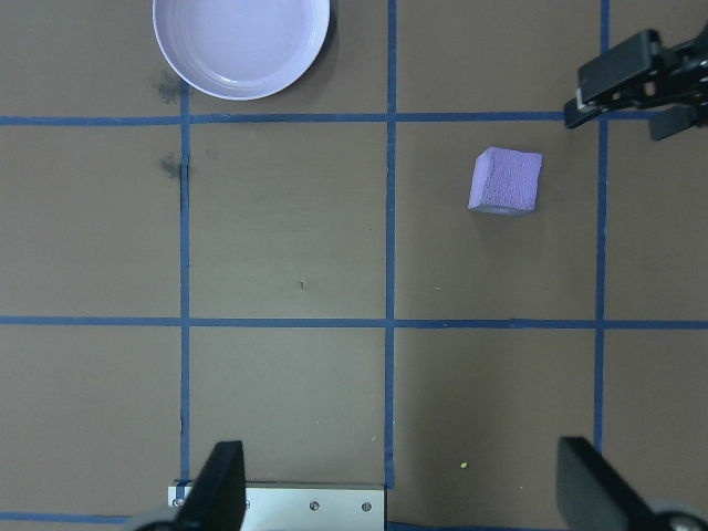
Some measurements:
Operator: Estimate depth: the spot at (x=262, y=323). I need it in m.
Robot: Its depth is about 0.595 m.
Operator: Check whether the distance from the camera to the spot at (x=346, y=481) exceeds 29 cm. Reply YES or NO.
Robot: YES
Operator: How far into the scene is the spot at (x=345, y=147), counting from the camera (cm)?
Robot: Somewhere near 58.6 cm.
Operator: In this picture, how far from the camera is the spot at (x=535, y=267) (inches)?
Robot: About 22.9 in.
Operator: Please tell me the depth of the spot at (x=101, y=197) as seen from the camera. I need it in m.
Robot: Looks like 0.597 m.
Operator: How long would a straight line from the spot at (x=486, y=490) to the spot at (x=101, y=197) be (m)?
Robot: 0.563 m or so.
